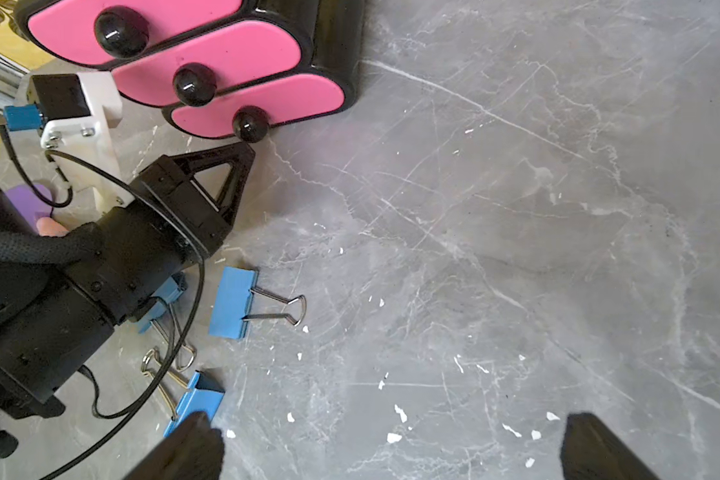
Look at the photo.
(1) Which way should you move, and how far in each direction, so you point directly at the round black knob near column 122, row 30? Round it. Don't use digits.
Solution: left: seventeen centimetres and up: five centimetres
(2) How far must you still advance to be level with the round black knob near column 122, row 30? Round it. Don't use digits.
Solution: twenty-three centimetres
